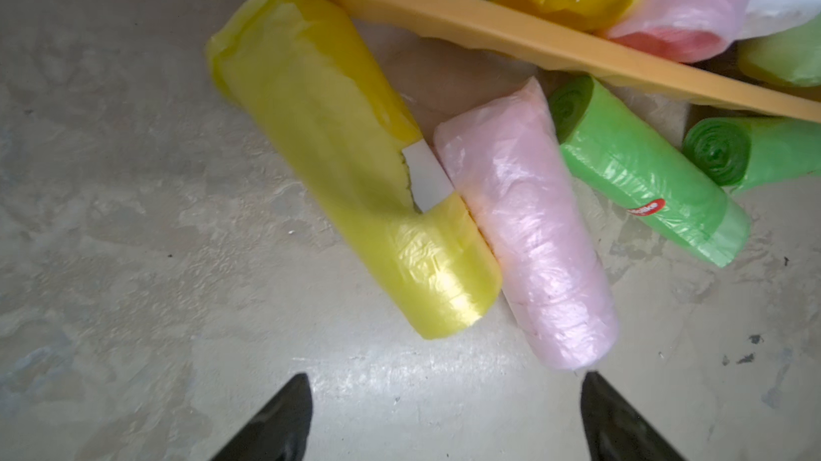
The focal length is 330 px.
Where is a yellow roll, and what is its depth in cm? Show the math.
Location: (349, 166)
Opposite edges: (313, 197), (411, 118)
Apparent size = √((411 − 313)² + (197 − 118)²) = 126 px
True size ≈ 4.6 cm
Distance = focal length × true size / apparent size = 330 × 4.6 / 126 = 12.0 cm
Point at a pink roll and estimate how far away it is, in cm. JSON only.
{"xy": [528, 228], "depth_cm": 14.3}
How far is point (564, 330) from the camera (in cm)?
16.2
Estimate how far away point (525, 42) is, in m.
0.102
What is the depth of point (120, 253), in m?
0.133
